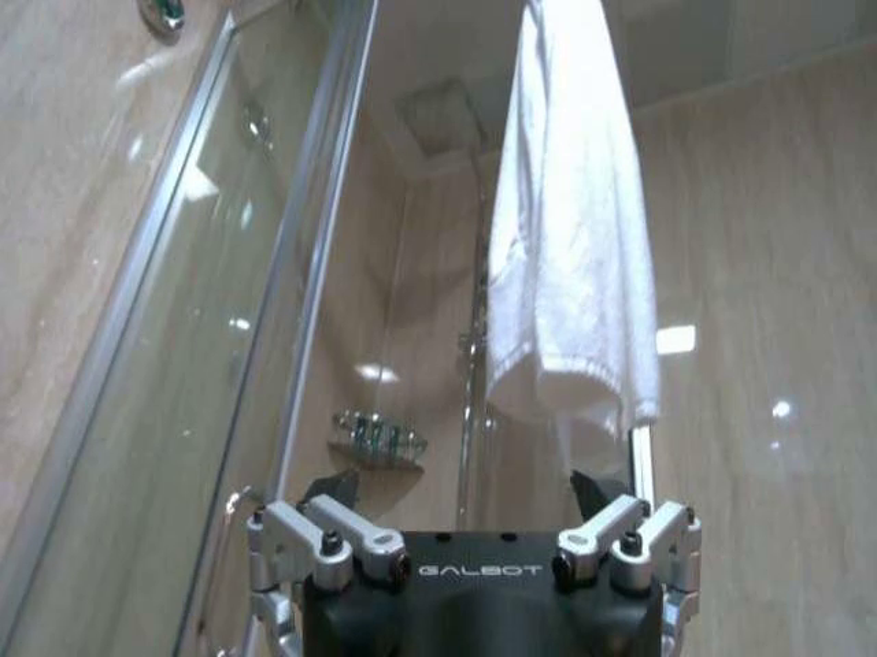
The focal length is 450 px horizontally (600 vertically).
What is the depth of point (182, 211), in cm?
91.3
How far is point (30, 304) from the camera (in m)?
0.719
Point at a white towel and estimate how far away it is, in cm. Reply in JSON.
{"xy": [570, 293], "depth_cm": 54.3}
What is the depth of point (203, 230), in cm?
93.5
